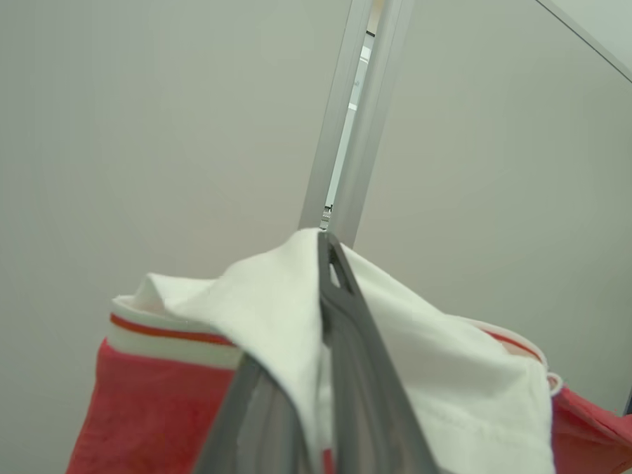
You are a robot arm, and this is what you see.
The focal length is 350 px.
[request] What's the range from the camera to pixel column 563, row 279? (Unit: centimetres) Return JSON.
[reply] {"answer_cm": 69.5}
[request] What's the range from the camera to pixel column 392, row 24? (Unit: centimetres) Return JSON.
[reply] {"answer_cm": 45.7}
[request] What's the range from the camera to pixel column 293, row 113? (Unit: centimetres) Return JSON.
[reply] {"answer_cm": 39.9}
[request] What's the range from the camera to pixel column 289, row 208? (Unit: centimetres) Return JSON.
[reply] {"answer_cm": 41.1}
